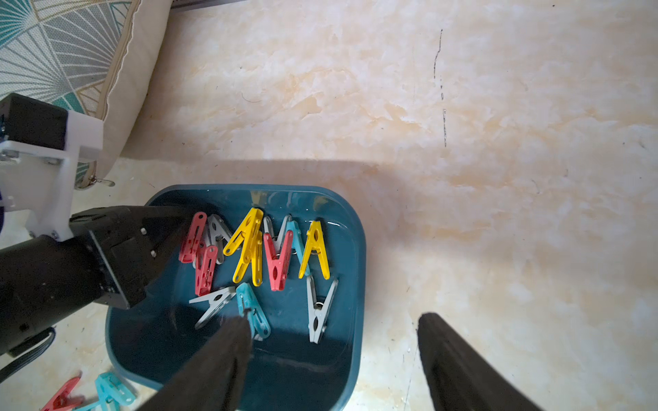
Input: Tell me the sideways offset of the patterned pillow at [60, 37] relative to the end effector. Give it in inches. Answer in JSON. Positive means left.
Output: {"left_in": 11.7}
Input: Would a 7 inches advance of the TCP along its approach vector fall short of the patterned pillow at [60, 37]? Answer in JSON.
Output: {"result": true}
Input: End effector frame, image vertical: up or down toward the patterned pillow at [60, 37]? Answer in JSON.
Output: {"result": "up"}
